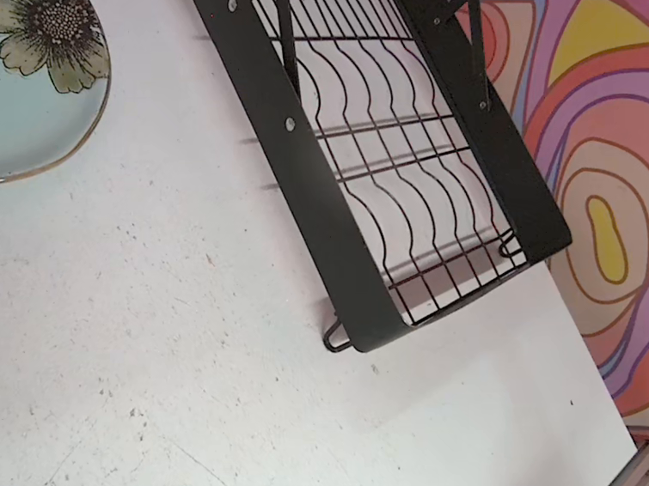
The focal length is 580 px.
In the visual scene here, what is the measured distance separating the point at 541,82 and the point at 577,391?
0.330 meters

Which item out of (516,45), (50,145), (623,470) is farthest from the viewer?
(516,45)

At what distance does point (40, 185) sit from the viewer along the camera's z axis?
1.082 ft

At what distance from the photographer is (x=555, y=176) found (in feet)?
2.327

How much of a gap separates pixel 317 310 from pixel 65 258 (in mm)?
182

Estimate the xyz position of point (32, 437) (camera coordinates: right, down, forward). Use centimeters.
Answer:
(-14.7, 9.1, 27.0)

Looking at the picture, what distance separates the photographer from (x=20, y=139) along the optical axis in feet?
1.074

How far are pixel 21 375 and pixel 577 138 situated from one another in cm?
62.0

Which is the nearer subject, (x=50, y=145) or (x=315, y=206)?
(x=50, y=145)

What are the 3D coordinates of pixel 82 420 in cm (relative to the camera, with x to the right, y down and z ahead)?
(-12.8, 8.8, 28.9)

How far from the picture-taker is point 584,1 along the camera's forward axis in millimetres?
667

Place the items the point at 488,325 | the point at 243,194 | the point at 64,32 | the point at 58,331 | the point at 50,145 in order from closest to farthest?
the point at 58,331 < the point at 50,145 < the point at 64,32 < the point at 243,194 < the point at 488,325

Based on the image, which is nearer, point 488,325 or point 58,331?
point 58,331

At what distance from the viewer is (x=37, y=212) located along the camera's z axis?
0.321 m

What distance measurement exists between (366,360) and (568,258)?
38.0 centimetres

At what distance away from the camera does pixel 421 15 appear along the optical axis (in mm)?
623

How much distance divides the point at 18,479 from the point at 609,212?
24.83 inches

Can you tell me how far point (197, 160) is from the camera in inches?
16.20

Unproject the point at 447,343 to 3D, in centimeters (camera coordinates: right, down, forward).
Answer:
(10.2, 8.2, 50.0)

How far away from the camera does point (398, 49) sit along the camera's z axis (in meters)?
0.609

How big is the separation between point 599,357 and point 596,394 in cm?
9.3

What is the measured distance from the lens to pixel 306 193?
0.397 metres

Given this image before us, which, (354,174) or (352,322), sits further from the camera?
(354,174)
